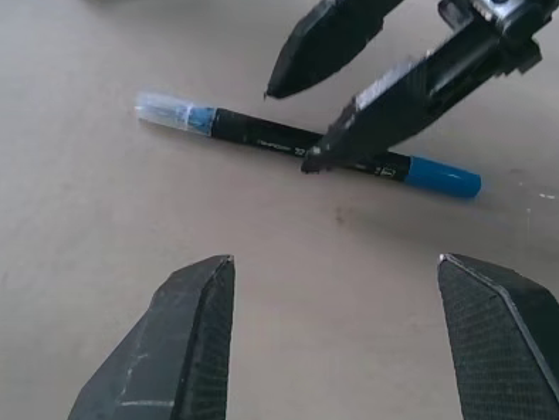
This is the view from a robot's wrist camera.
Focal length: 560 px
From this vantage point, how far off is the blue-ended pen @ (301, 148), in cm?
22.2 centimeters.
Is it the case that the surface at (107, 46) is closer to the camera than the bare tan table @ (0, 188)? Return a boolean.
False
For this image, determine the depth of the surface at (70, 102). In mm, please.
221 millimeters.
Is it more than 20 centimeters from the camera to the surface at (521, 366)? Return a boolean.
False
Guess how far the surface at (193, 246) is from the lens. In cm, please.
18.7 centimeters.
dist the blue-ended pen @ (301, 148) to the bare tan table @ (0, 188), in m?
0.109 meters.
